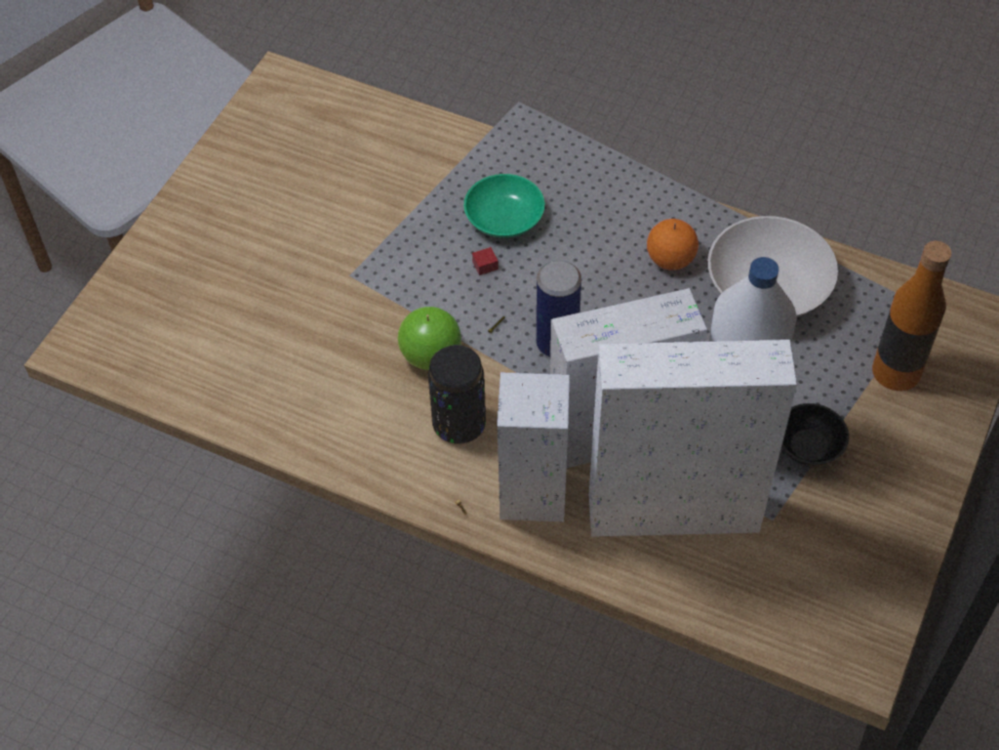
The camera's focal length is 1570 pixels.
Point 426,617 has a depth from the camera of 2.78 meters.
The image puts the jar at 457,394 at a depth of 1.78 meters.
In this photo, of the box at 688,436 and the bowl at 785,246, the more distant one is the bowl.
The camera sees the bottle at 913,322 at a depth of 1.79 meters.
